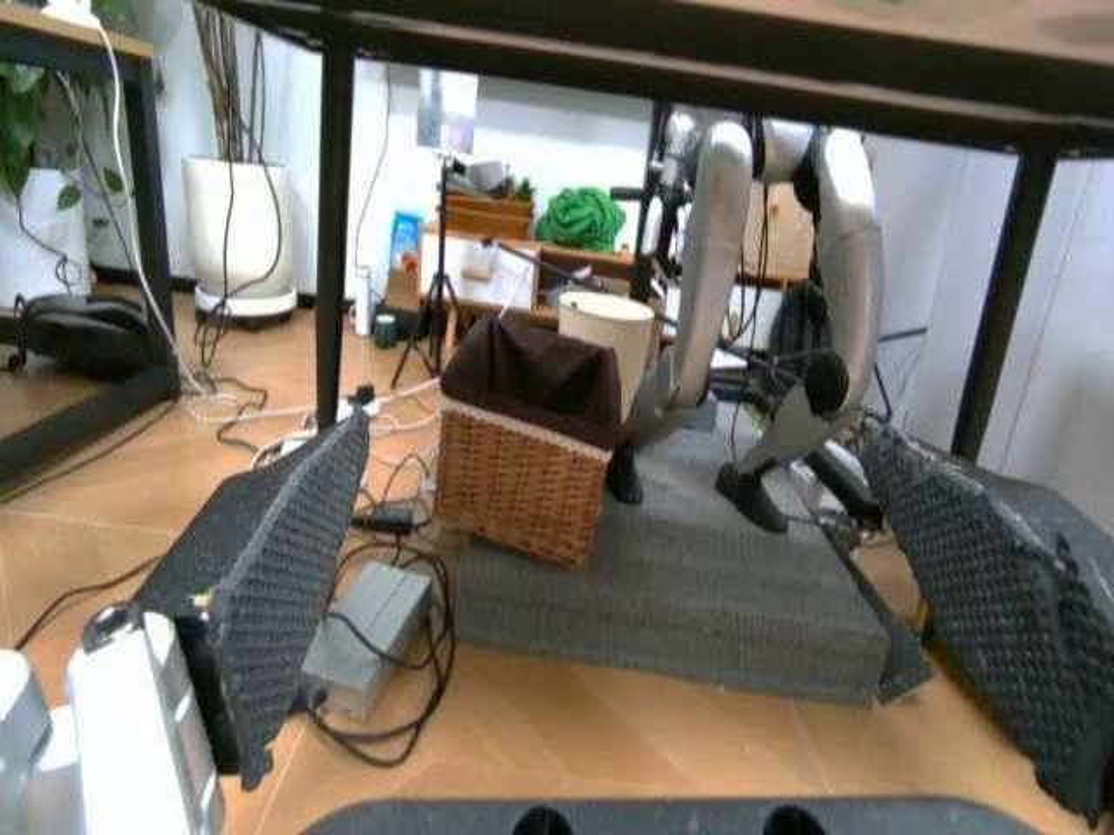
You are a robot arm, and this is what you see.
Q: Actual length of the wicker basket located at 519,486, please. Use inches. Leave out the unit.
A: 11.4
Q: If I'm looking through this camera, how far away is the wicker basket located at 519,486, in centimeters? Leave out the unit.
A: 100.1
